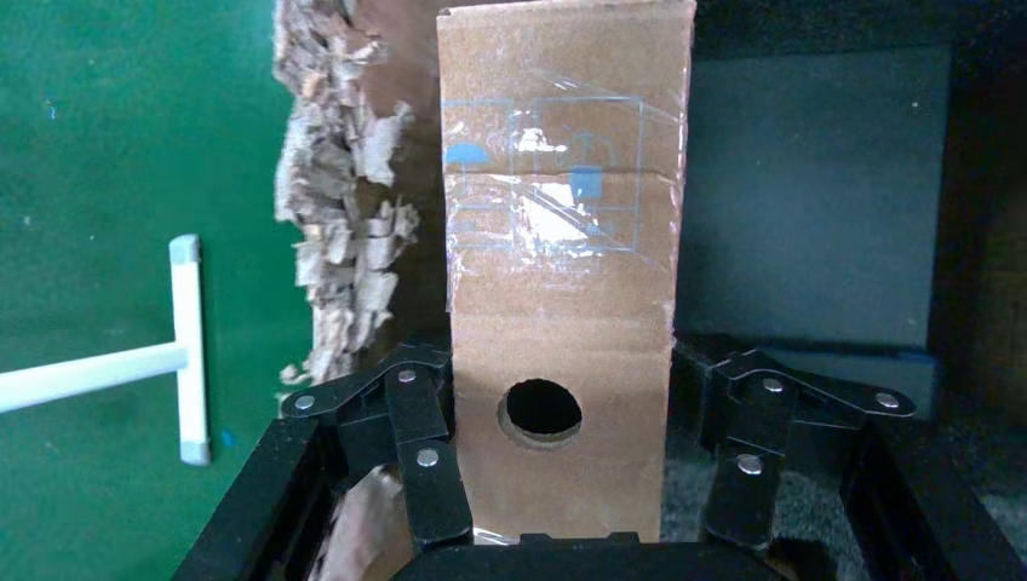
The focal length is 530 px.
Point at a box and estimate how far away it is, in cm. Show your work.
Location: (564, 69)
Endpoints: (448, 270), (675, 270)
Size in the image = 675 - 448 = 227 px
True size ≈ 5.3 cm
Depth = focal length × true size / size in the image = 530 × 5.3 / 227 = 12.4 cm
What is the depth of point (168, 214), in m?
0.363
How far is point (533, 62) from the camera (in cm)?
11.4
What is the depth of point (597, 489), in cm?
13.3
